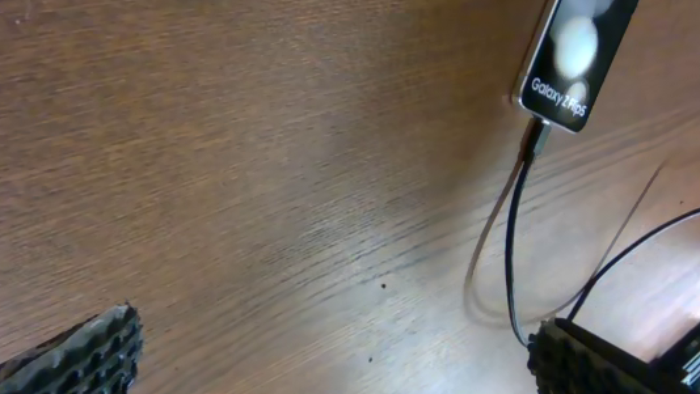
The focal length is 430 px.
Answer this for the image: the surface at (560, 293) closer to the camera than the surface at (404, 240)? No
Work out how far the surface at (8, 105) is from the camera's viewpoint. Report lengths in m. 0.128 m
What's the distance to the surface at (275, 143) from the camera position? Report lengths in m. 0.177 m
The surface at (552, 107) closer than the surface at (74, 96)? No
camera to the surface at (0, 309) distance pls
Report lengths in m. 0.145 m
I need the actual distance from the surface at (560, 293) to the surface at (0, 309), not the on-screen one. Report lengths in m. 0.352 m
